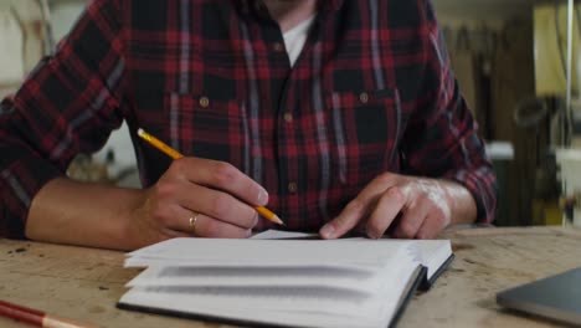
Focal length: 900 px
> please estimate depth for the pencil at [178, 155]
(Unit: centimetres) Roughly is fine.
78
